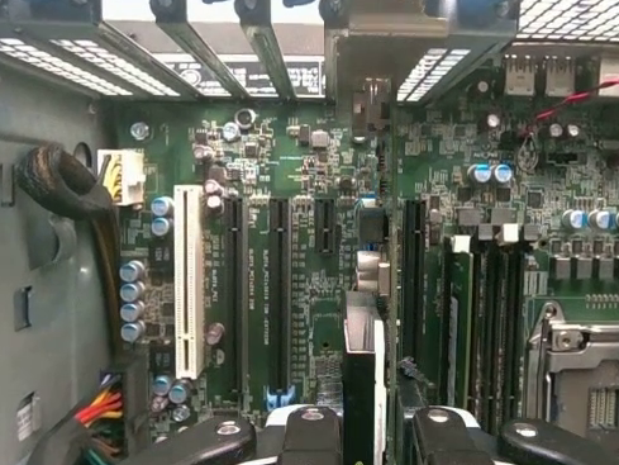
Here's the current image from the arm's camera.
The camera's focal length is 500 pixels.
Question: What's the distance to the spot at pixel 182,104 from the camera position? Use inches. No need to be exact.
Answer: approximately 9 in

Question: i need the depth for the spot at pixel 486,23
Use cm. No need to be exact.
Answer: approximately 12 cm

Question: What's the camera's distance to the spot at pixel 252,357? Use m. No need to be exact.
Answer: approximately 0.24 m

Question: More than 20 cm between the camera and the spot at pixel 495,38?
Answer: nope

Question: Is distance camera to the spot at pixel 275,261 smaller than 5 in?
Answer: nope

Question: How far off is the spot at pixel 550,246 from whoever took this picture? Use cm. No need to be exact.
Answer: approximately 23 cm

